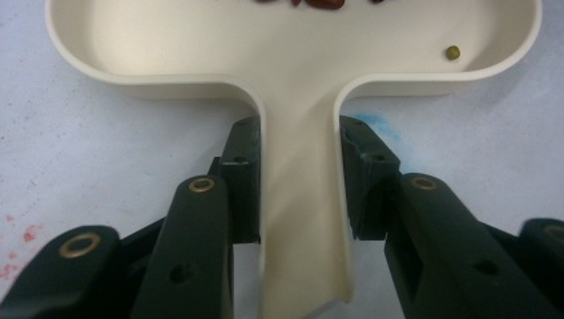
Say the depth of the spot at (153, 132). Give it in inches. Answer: Depth: 4.6 inches.
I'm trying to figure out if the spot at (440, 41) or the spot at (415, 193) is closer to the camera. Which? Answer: Should be the spot at (415, 193).
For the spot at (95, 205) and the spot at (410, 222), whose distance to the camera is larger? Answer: Looks like the spot at (95, 205).
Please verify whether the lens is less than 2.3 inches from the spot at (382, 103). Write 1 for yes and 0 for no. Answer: 0
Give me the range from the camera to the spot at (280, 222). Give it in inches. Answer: Depth: 3.9 inches.
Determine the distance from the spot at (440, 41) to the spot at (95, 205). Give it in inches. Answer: Around 6.1 inches.
